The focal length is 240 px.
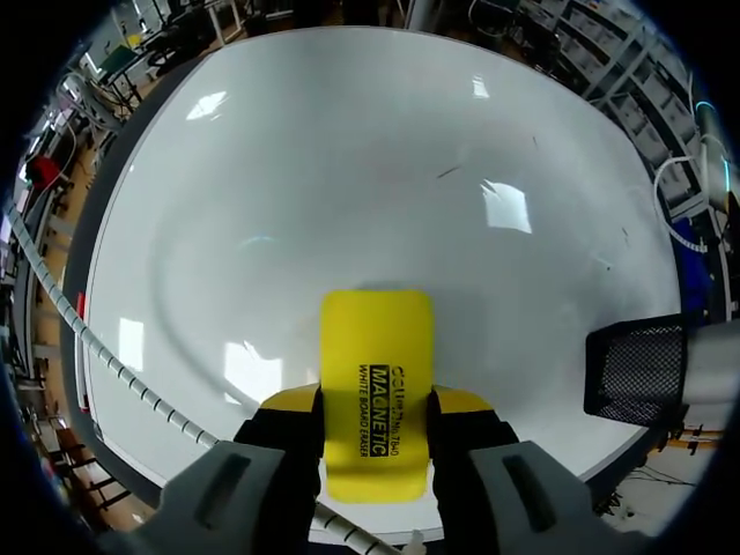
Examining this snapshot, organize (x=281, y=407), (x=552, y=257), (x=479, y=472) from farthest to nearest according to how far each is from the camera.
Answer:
(x=552, y=257), (x=281, y=407), (x=479, y=472)

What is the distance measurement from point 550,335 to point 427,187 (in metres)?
0.134

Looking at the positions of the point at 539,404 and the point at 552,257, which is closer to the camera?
the point at 539,404

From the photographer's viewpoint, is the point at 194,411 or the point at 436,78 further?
the point at 436,78

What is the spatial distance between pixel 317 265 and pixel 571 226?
0.677 feet

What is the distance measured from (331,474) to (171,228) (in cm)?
19.0

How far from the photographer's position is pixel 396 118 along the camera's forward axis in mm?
161

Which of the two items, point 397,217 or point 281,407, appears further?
point 397,217

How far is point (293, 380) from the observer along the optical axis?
12.1 centimetres

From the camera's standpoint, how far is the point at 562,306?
0.140 metres

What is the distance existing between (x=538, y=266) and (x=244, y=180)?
0.215 m

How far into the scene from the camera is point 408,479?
0.268ft

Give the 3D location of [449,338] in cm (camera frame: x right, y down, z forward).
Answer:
(4.1, 3.1, 13.1)

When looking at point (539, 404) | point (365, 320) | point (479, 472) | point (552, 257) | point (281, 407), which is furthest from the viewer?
point (552, 257)

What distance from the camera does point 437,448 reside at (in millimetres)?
67

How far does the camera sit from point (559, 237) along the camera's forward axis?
0.152m

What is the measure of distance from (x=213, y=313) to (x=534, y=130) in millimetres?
326

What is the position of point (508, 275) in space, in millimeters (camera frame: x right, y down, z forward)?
(85, -5, 141)

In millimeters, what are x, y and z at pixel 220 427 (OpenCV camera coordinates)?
(-98, 90, 110)

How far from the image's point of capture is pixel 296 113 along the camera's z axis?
0.516 feet

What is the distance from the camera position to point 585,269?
14.9cm

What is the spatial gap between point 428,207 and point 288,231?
0.087m

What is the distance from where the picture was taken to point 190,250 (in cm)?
13.0
